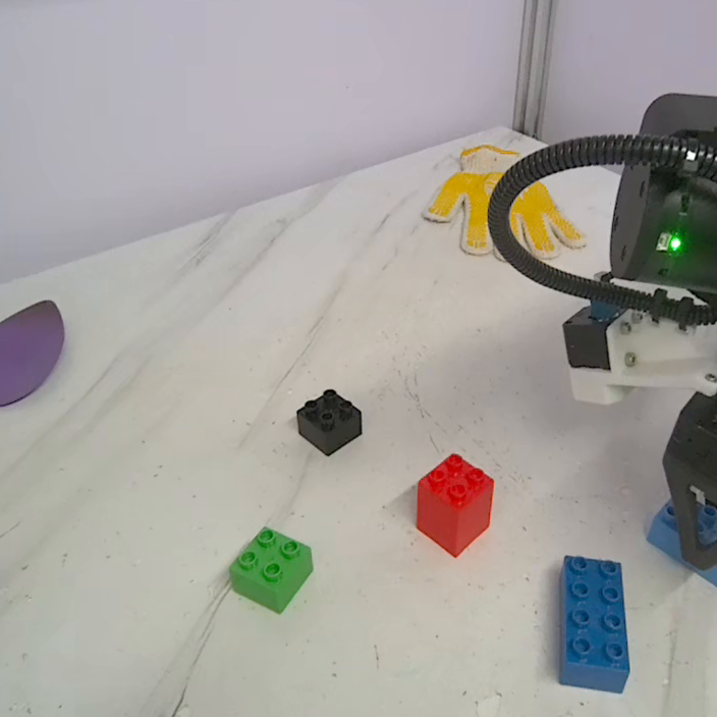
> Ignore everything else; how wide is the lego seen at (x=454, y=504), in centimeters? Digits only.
5.3
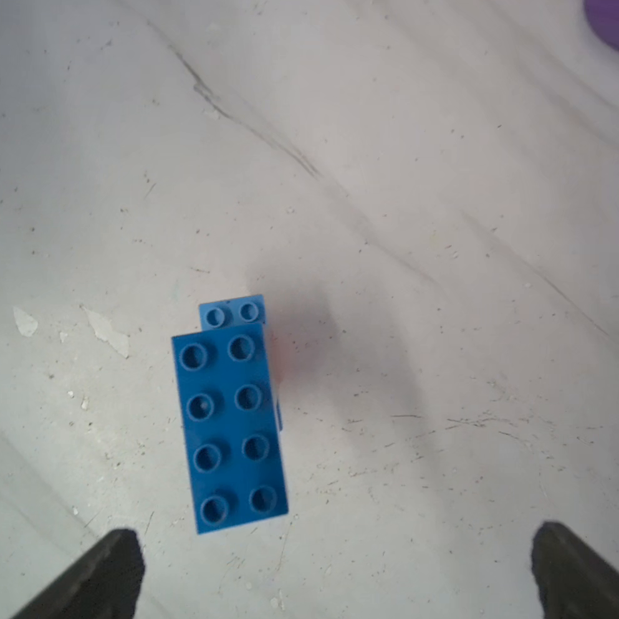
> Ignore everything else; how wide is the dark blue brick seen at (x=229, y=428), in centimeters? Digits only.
3.2
